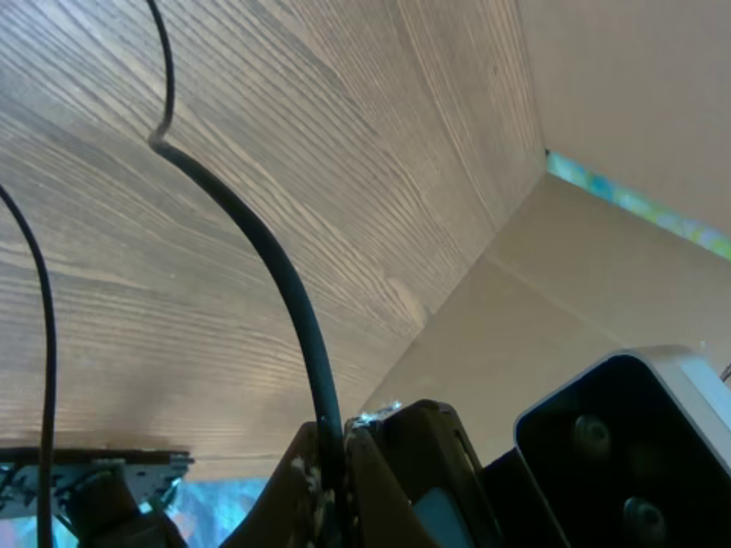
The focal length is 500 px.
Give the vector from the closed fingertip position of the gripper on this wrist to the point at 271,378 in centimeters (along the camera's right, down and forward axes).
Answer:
(-13.2, 11.9, 62.5)

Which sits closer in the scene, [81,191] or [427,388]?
[81,191]

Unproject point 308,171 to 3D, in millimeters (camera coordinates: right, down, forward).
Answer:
(-64, -113, 545)

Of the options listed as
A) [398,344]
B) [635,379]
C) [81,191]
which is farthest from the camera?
[398,344]

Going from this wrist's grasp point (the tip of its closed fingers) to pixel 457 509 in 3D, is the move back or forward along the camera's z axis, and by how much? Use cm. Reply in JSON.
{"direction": "forward", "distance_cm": 2.9}

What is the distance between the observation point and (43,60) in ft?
1.031

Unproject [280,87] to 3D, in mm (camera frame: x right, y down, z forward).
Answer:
(-79, -175, 459)

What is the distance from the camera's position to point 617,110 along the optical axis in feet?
2.360

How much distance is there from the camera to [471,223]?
35.68 inches

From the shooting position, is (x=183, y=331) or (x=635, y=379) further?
(x=183, y=331)

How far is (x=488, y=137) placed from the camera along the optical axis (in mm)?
784

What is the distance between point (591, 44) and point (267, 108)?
433mm

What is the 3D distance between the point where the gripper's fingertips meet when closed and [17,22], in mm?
347

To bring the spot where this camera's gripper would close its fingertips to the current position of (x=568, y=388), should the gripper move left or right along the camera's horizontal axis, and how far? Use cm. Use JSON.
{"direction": "right", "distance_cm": 5.3}

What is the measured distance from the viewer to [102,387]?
50.3cm

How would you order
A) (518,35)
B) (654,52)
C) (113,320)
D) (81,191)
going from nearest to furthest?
1. (81,191)
2. (113,320)
3. (654,52)
4. (518,35)

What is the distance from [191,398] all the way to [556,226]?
2.451 ft

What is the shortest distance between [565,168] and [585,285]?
0.235 meters

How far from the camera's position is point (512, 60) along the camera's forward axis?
27.98 inches

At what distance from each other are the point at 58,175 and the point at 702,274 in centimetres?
94.8

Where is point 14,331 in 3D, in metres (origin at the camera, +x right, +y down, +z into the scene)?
(-0.297, 0.048, 0.401)

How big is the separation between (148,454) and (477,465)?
1.890ft

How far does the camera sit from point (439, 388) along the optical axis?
0.973 metres

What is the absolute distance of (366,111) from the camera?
1.834 feet

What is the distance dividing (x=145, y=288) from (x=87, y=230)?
0.090 metres

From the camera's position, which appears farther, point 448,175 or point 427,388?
point 427,388

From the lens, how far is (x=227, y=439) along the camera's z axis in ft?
2.388
